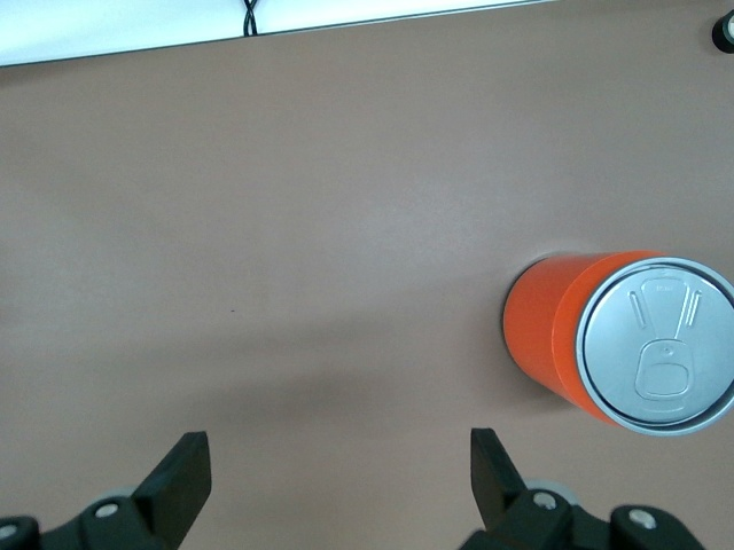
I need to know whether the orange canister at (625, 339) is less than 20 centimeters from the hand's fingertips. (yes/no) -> no
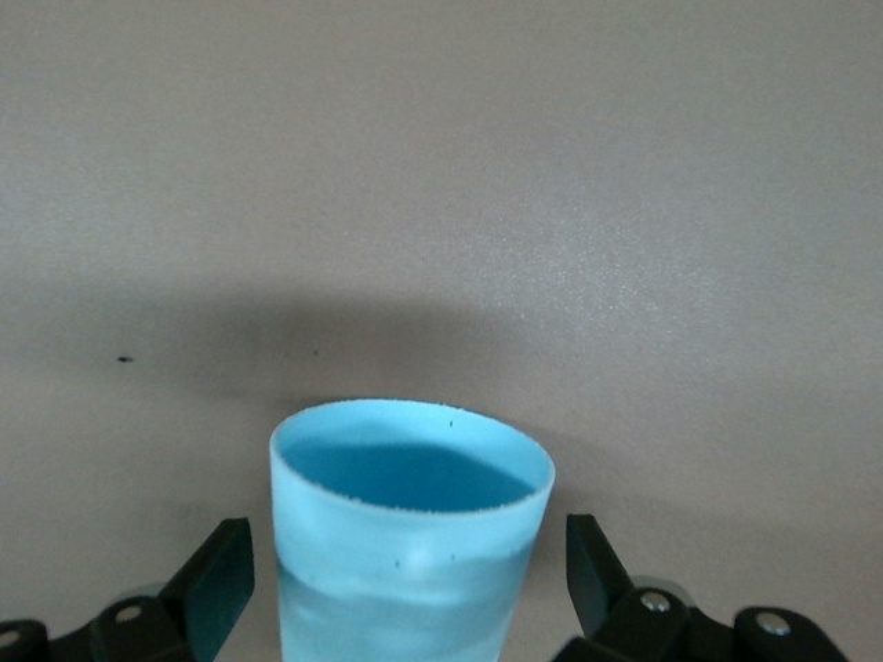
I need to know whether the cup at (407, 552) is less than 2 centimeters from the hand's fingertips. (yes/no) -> no
